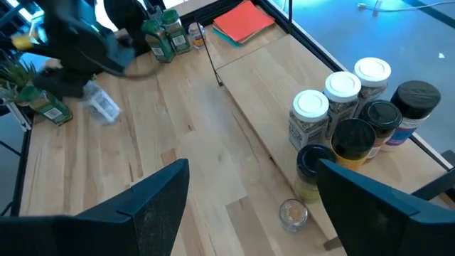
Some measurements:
Would the gripper have to move left or right to meet the silver-lidded spice jar at pixel <372, 68>? Right
depth from camera for the silver-lidded spice jar at pixel <372, 68>
Measure in centimeters. Roughly is fine. Say it as you would aloud. Thirty-one centimetres
Determine how far the end effector tips are from the small jar at pixel <308, 118>. Measure in centimeters. Roughly is fine. Say it as you would aloud. Twenty centimetres
To point my fingers straight at the silver-lidded spice jar at pixel <372, 68>, up or down in my image? Up
